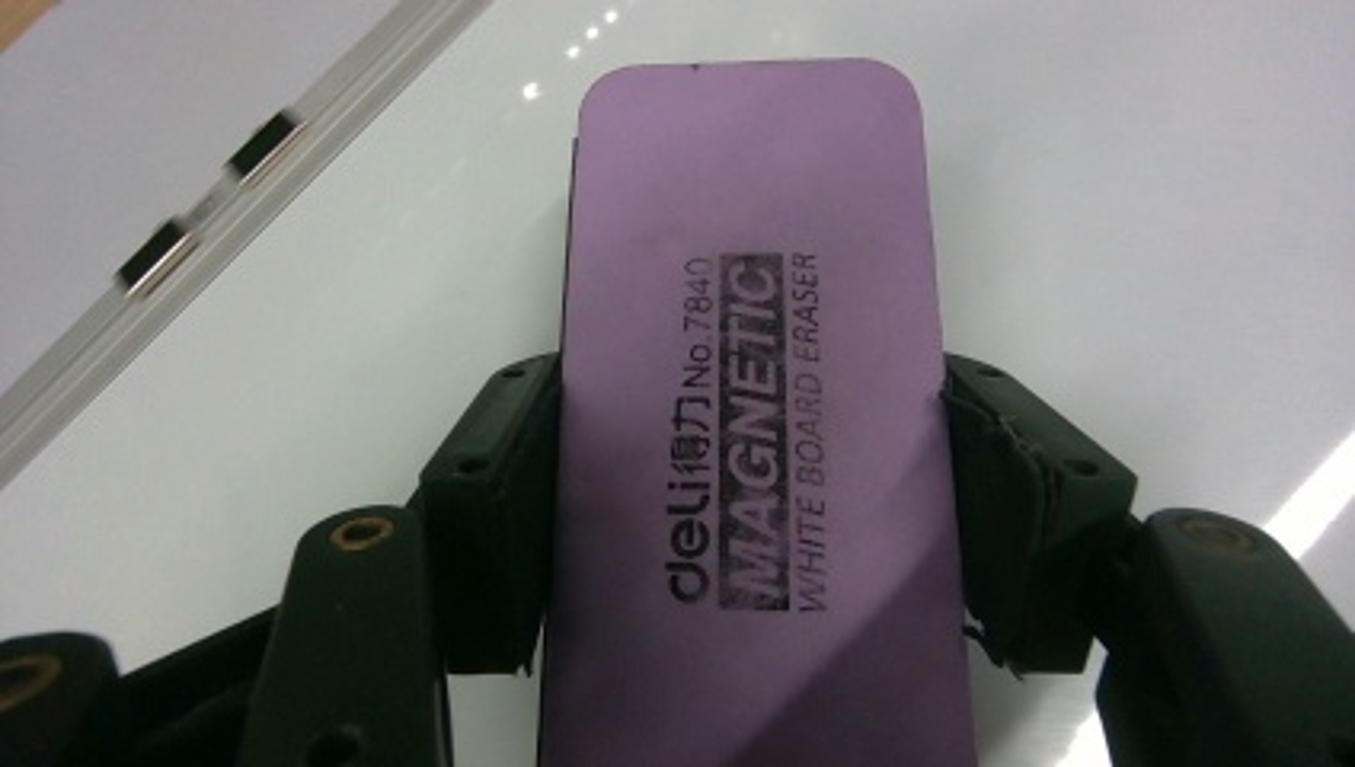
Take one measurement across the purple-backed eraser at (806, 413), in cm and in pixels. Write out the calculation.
True size ≈ 4.5 cm
Opposite edges: (564, 413), (941, 413)
Size in pixels = 941 − 564 = 377 px
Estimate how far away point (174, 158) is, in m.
0.177
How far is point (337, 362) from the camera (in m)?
0.141
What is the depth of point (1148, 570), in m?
0.062
